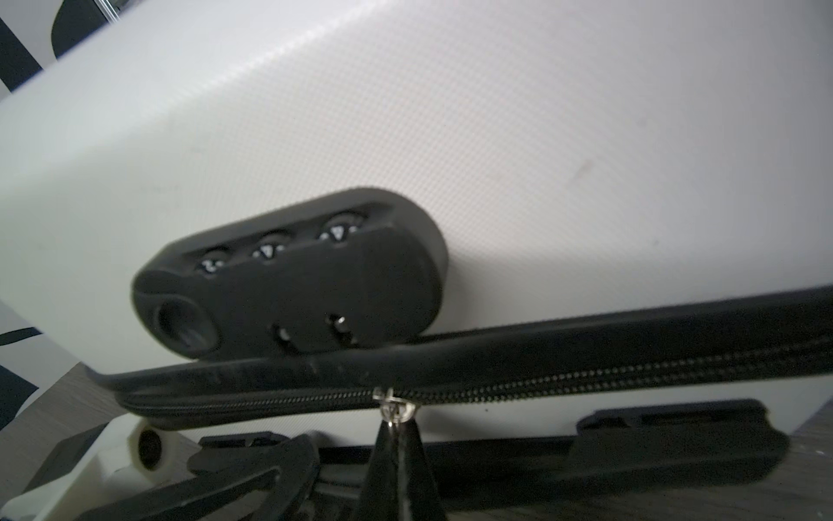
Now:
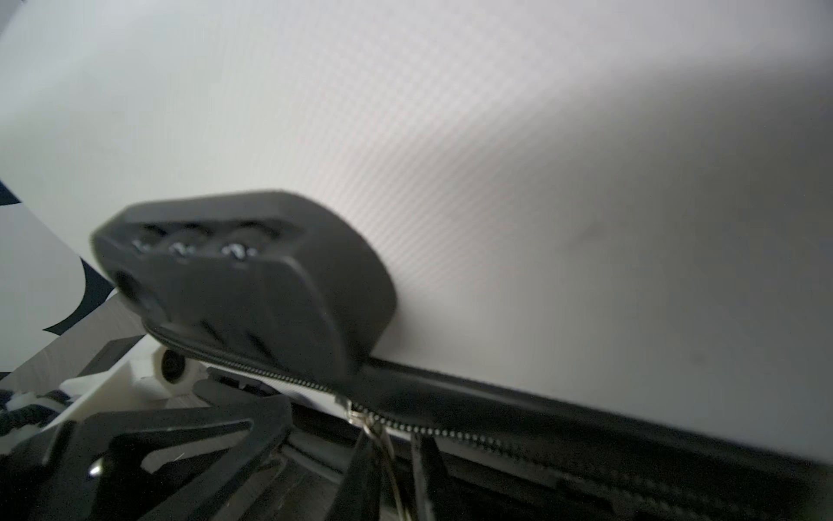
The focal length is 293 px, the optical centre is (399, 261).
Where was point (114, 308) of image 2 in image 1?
[34, 417]
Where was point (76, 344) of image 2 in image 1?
out of view
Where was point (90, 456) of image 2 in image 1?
out of view
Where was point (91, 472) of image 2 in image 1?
out of view
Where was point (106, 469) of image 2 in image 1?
out of view
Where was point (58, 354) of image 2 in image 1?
out of view
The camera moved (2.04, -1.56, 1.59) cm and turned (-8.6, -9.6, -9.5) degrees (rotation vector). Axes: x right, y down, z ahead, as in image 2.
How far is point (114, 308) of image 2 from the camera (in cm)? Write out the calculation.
In image 1: (34, 417)
Lens distortion: small, but non-square pixels can throw off triangulation
Estimated depth ≈ 44.0 cm
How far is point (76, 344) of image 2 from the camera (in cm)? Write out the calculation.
In image 1: out of view, so can't triangulate
Estimated depth ≈ 40.0 cm
